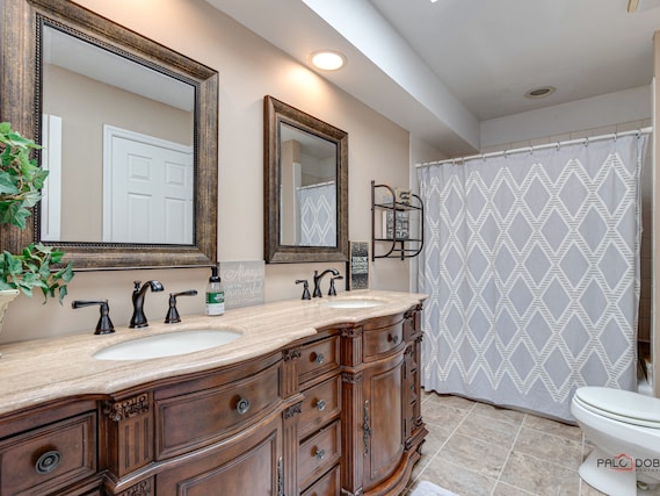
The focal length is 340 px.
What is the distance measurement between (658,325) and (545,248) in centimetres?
73

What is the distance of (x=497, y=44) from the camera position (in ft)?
7.12

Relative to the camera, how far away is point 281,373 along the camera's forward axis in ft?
3.47

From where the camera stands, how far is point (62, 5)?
41.8 inches

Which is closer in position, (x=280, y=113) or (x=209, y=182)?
(x=209, y=182)

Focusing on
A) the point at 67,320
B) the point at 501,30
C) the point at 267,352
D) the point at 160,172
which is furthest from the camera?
the point at 501,30

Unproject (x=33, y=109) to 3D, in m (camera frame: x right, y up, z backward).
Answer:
(-0.87, 0.40, -1.01)

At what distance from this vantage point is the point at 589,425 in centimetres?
165

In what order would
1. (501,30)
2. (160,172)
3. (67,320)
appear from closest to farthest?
(67,320)
(160,172)
(501,30)

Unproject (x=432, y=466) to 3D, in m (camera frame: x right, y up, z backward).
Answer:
(0.57, -1.21, -1.85)

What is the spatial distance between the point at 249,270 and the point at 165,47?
96 cm

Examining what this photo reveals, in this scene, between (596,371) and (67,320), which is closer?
(67,320)

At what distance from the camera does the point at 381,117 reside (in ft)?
8.36

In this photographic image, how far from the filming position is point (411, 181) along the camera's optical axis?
290cm

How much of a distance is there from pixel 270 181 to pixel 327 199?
0.48 m

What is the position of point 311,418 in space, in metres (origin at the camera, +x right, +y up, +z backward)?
(-0.07, -0.62, -1.23)

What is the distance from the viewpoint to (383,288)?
2.57m

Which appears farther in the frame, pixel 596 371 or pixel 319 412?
pixel 596 371

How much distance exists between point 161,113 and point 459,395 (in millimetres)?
2772

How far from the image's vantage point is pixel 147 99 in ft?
4.23

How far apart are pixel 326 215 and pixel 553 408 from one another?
2.07 m

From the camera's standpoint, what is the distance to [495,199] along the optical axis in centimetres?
253

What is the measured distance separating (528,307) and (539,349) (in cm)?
30
